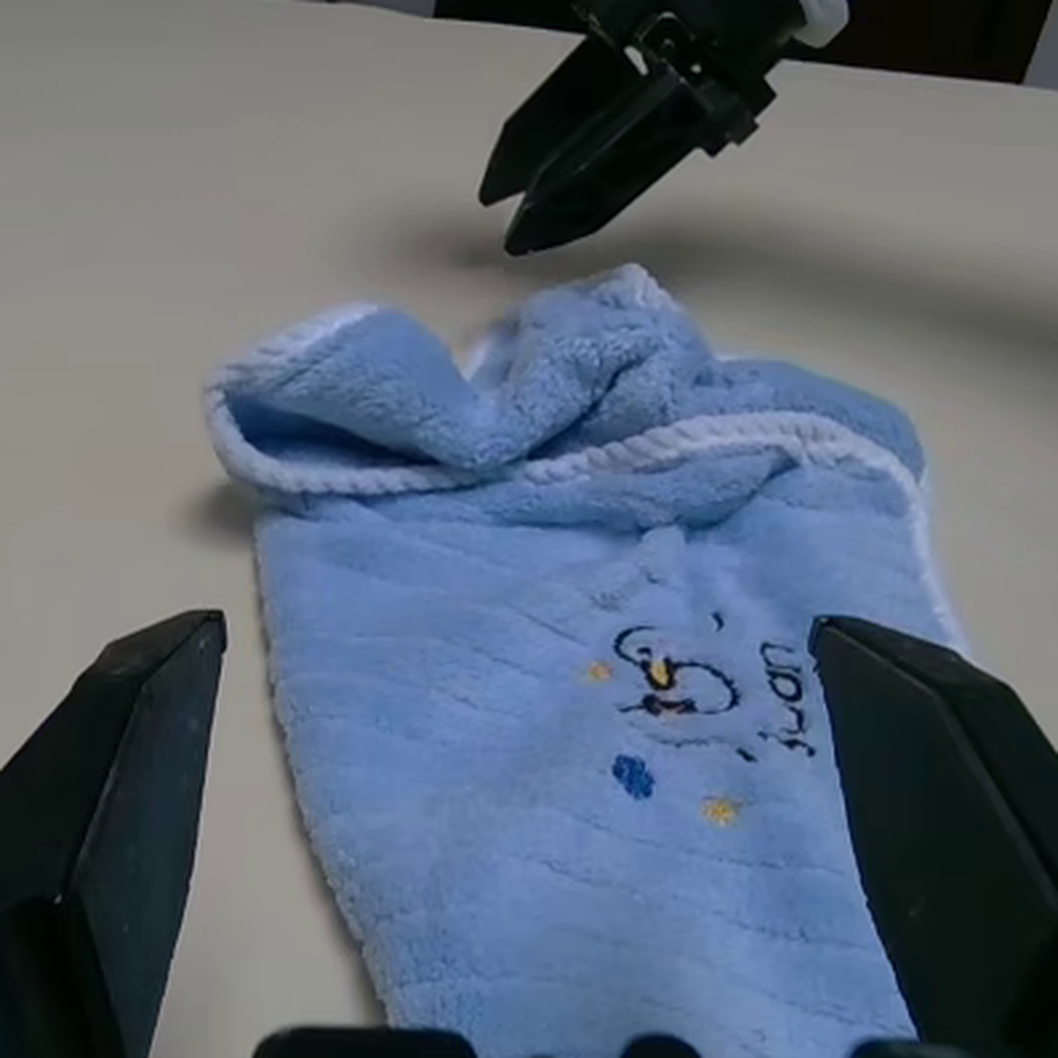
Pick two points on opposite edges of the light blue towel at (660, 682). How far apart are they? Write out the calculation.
Real span: about 16.8 cm
Edges: (290, 757), (951, 625)
Span in pixels = sqrt((951 - 290)^2 + (757 - 625)^2) = 674 px
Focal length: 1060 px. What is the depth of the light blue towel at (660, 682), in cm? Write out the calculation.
Distance = focal length * real span / span in pixels = 1060 * 16.8 / 674 = 26.4 cm
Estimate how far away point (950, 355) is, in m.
0.389
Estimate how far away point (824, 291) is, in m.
0.428
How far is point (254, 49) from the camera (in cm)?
68.4
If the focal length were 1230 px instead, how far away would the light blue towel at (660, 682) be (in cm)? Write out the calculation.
Distance = focal length * real span / span in pixels = 1230 * 16.8 / 674 = 30.7 cm
